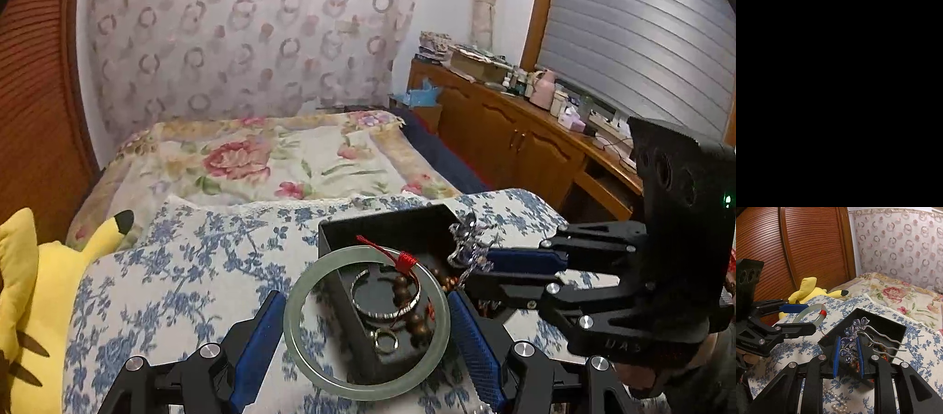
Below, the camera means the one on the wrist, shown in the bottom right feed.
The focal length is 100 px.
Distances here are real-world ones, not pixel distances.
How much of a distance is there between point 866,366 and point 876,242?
2.132 metres

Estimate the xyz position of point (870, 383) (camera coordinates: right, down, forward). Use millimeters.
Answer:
(49, 122, 124)

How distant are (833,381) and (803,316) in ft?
0.472

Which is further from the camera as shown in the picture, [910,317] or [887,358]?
[910,317]

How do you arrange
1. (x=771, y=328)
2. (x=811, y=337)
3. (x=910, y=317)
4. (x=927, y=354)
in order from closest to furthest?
(x=771, y=328) < (x=927, y=354) < (x=811, y=337) < (x=910, y=317)

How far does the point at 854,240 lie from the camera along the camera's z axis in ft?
5.715

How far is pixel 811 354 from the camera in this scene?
0.719ft

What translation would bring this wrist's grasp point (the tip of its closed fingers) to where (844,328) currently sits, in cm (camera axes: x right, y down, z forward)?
(-0.1, -0.1, 9.6)

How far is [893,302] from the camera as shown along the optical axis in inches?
30.30

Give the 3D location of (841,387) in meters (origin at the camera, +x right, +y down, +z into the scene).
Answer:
(0.000, 0.146, 0.146)

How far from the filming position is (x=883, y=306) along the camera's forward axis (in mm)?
708

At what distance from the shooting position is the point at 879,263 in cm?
176.3

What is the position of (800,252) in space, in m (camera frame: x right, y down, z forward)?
(-0.364, -0.528, 0.736)

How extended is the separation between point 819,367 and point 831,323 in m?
0.230

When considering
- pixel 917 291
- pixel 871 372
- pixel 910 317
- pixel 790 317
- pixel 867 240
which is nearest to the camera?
pixel 871 372

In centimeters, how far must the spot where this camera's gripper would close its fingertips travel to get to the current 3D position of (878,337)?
12.3

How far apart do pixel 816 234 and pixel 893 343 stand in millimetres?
1081

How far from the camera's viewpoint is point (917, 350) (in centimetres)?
15.9

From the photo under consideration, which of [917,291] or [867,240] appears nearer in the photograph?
[917,291]

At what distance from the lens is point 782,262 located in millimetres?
682

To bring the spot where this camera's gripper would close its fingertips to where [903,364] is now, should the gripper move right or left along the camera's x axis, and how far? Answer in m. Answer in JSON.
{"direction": "right", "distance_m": 0.038}

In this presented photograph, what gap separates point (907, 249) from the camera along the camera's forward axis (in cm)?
118.0

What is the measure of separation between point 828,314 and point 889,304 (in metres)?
0.620

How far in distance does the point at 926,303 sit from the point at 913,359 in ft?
2.856

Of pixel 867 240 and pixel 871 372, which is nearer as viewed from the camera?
pixel 871 372

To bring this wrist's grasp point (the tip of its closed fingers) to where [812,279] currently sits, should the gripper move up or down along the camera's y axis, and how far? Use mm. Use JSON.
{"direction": "up", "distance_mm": 254}

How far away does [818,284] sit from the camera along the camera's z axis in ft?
3.323
